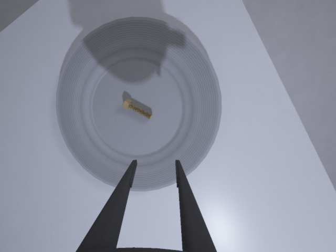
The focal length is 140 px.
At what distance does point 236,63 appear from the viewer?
0.18 metres

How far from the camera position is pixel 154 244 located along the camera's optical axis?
8.55 inches

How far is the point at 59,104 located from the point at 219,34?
0.24 meters

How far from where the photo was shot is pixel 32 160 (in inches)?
9.28

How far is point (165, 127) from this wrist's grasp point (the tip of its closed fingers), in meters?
0.08

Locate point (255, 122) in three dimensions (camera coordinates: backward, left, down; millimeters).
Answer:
(-181, -113, -4)

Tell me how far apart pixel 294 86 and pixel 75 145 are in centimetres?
105.6

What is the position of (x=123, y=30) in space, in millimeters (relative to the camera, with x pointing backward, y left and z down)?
(-180, 57, -124)

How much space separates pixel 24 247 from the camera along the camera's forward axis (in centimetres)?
25.6

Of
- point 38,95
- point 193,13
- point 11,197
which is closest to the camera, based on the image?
point 193,13

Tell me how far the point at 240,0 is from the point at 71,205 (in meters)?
0.39

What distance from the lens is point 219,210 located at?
198 mm

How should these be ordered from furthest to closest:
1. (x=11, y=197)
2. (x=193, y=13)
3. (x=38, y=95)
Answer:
(x=11, y=197) > (x=38, y=95) > (x=193, y=13)

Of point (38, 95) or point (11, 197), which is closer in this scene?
point (38, 95)

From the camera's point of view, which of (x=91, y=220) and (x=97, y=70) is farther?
(x=91, y=220)

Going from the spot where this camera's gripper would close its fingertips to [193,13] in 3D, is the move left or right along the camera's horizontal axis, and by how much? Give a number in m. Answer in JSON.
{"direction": "right", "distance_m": 0.042}

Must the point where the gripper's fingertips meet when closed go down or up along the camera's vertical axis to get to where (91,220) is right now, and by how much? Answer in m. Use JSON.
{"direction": "down", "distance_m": 0.126}

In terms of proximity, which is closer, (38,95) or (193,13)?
(193,13)

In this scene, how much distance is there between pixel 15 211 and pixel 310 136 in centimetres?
122.3

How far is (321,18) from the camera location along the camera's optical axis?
2.420 ft

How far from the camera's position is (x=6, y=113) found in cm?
23.5

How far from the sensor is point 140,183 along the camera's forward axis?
0.20 m

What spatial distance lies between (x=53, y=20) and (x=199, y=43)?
21.9cm

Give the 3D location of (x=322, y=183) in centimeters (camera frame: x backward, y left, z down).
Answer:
(-17.6, -19.5, 7.3)

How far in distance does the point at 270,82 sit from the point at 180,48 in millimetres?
120

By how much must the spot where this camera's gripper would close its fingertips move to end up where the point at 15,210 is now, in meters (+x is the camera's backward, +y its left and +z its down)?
(-0.131, 0.266, 0.122)

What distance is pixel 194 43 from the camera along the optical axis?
16.7cm
